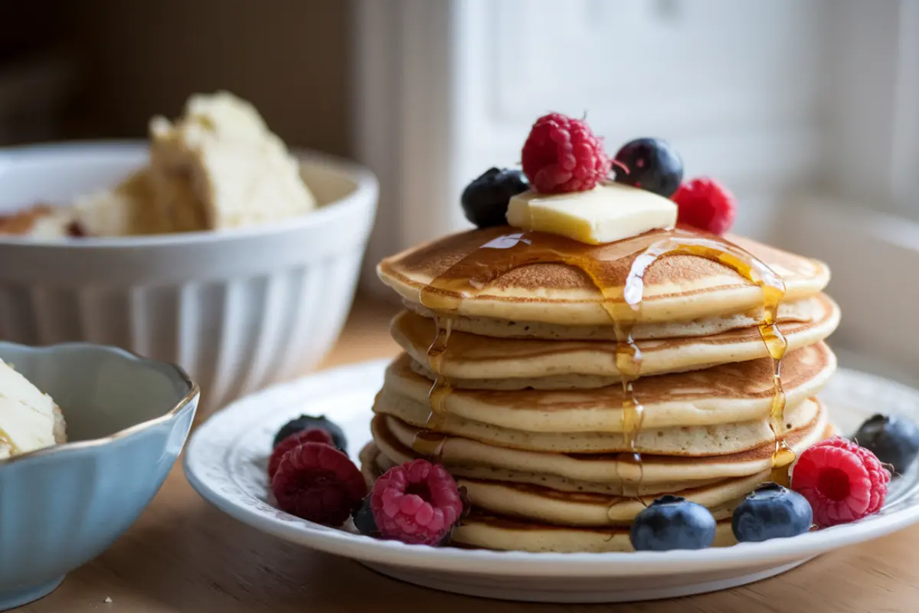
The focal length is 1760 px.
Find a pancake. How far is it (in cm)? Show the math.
Position in the image: (588, 466)
Endpoints: (378, 447), (827, 437)
Span in pixels = √((827 - 378)² + (447 - 437)²) = 449 px
True span ≈ 9.8 cm
Depth = focal length × true span / span in pixels = 1760 × 9.8 / 449 = 38.4 cm
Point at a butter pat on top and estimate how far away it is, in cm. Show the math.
Position in the image: (592, 212)
Endpoints: (507, 214), (675, 212)
Span in pixels = √((675 - 507)² + (214 - 212)²) = 168 px
True span ≈ 3.9 cm
Depth = focal length × true span / span in pixels = 1760 × 3.9 / 168 = 40.9 cm
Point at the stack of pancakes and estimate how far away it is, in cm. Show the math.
Position in the image: (574, 388)
Endpoints: (376, 407), (832, 370)
Span in pixels = √((832 - 376)² + (407 - 370)²) = 457 px
True span ≈ 10.0 cm
Depth = focal length × true span / span in pixels = 1760 × 10.0 / 457 = 38.5 cm
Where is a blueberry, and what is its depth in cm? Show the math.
Position in the image: (672, 526)
Endpoints: (631, 529), (714, 523)
Span in pixels = √((714 - 631)² + (529 - 523)²) = 83 px
True span ≈ 1.7 cm
Depth = focal length × true span / span in pixels = 1760 × 1.7 / 83 = 36.0 cm
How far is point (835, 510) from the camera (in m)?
0.386
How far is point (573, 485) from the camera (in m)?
0.385
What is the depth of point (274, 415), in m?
0.474
